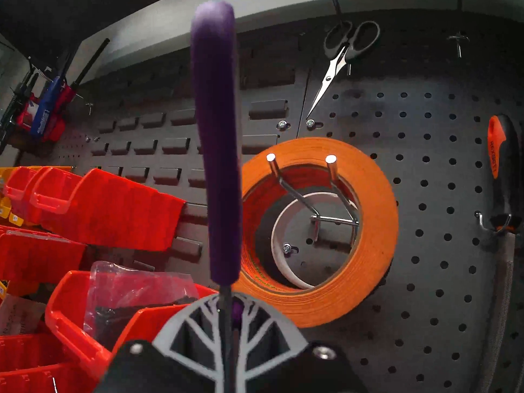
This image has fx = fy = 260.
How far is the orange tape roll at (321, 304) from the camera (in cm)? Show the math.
Actual size ≈ 11.0 cm
Edges: (310, 326), (324, 138)
Size in pixels = √((324 − 310)² + (326 − 138)²) = 189 px
Distance = focal length × actual size ÷ size in pixels = 260 × 11.0 ÷ 189 = 15.1 cm
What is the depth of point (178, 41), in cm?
67.3
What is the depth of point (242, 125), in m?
0.357
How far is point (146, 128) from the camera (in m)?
0.463
